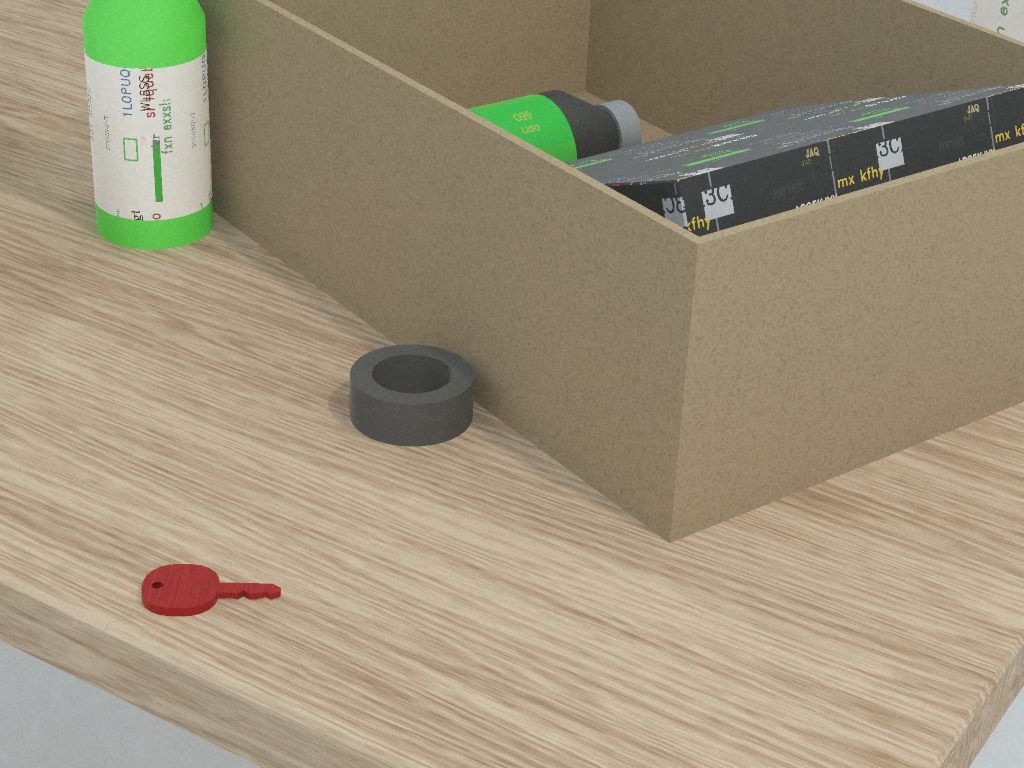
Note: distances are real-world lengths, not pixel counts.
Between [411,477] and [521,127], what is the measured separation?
241mm

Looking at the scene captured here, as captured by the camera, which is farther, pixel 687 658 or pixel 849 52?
pixel 849 52

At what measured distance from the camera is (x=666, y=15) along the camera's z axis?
3.352 feet

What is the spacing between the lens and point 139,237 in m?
0.897

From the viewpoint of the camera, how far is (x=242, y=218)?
0.916m

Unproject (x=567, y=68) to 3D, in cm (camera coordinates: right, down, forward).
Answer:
(3.1, -17.7, 108.2)

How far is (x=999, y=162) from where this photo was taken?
725 mm

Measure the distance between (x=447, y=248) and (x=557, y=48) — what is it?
330 mm

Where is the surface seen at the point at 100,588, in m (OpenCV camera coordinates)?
(-0.142, 0.070, 0.664)

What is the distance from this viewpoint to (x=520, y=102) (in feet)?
3.042

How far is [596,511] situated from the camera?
0.719m

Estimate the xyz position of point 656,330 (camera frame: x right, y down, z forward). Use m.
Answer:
(0.051, -0.019, 0.675)

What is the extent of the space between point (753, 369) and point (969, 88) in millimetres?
248

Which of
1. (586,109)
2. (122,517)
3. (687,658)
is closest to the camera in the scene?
(687,658)

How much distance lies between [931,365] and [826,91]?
0.754 feet

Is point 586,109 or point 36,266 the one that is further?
point 586,109

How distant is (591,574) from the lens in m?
0.683

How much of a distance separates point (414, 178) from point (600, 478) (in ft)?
0.488

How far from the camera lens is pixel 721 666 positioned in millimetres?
639

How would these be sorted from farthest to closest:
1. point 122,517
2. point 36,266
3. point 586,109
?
point 586,109 > point 36,266 > point 122,517

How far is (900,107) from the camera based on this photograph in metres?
0.813

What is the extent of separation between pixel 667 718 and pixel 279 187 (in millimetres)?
363
